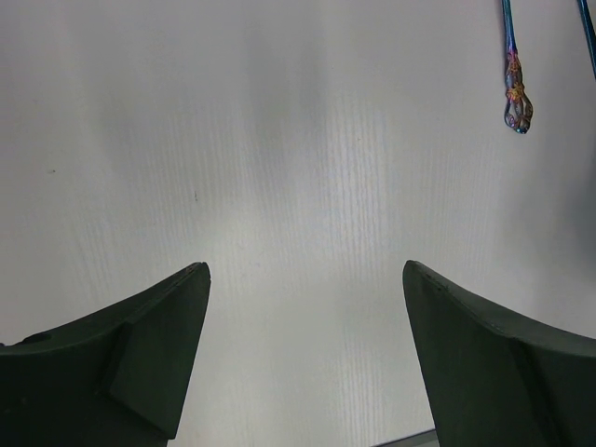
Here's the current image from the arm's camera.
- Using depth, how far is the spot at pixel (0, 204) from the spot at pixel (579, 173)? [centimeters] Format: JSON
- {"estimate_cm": 44}
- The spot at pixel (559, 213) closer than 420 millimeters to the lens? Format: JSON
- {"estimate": true}
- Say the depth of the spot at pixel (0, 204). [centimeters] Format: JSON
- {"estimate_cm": 22}
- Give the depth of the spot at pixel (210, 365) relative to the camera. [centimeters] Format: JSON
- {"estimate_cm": 28}
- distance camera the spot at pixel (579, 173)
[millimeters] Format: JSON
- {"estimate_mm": 319}
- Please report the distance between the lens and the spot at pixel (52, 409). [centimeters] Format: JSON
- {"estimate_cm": 6}
